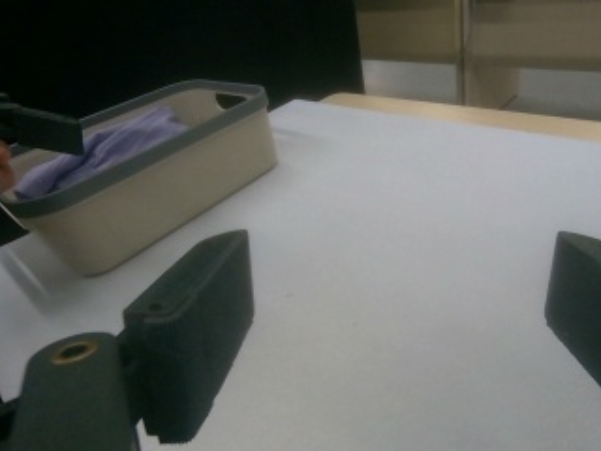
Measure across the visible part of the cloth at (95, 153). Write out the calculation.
Real size ≈ 19.4 cm
Edges: (16, 191), (174, 116)
Apparent size = √((174 - 16)² + (191 - 116)²) = 175 px
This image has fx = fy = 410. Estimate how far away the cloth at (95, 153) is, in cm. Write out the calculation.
Distance = focal length · real size / apparent size = 410 · 19.4 / 175 = 45.5 cm
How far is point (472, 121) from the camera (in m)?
0.56
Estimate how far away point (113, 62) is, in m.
1.00
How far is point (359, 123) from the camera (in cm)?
56.5
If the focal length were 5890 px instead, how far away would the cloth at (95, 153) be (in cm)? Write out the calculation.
Distance = focal length · real size / apparent size = 5890 · 19.4 / 175 = 652.9 cm
